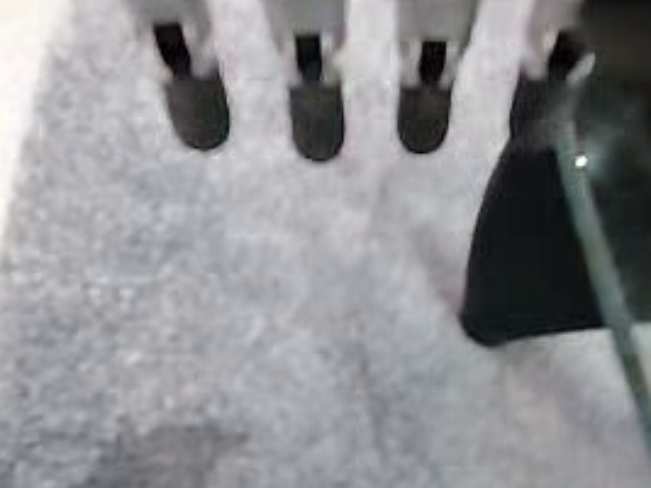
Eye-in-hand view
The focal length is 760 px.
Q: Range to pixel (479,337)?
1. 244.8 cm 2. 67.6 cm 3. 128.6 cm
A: 2
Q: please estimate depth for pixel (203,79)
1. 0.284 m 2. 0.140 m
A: 2
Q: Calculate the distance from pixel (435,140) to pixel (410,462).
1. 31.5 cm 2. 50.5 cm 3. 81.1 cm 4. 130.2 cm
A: 2
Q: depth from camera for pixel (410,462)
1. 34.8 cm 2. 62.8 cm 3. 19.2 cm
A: 2
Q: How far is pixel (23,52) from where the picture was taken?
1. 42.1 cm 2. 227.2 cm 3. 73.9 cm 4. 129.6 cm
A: 3
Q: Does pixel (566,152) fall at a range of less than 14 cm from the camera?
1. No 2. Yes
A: 1
